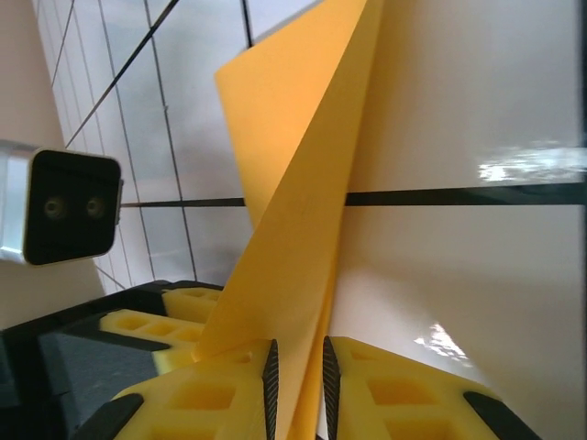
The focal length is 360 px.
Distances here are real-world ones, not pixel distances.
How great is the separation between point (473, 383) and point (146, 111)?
24.2 centimetres

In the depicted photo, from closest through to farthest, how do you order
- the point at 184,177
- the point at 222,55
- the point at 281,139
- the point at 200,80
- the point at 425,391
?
the point at 425,391 < the point at 281,139 < the point at 222,55 < the point at 200,80 < the point at 184,177

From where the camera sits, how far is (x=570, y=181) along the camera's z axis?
0.065 metres

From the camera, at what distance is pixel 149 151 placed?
252mm

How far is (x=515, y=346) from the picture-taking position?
78mm

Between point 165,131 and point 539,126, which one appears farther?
point 165,131

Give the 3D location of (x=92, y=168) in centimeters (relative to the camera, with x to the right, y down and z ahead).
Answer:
(-8.1, -2.2, 14.5)

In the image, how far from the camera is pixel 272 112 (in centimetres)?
12.9

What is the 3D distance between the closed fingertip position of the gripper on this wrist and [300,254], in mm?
27

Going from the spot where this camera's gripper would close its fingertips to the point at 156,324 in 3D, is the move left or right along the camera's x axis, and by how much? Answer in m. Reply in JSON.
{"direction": "left", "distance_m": 0.047}

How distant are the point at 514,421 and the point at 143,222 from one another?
0.294 meters

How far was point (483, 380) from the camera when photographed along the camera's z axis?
0.282ft

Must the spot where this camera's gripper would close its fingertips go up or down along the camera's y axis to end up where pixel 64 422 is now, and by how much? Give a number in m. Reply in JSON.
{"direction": "down", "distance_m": 0.029}

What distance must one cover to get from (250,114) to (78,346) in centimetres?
9.8

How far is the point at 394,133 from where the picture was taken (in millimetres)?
92

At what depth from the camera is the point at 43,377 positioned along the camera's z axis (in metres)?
0.116

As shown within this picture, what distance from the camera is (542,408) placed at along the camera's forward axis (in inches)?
3.02

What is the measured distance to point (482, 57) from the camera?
2.83 inches

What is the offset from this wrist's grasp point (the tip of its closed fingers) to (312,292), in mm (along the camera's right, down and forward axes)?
(4, -14, 14)

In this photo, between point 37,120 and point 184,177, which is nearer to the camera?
point 184,177

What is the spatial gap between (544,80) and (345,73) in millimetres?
40

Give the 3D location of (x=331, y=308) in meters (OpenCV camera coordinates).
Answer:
(0.013, 0.029, 0.126)

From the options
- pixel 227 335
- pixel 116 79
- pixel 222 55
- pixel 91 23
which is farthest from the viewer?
pixel 91 23

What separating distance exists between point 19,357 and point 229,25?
137mm

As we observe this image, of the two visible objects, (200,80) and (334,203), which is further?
(200,80)

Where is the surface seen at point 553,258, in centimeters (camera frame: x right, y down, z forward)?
(5.0, 0.7, 6.9)

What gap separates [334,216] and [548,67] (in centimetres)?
5.6
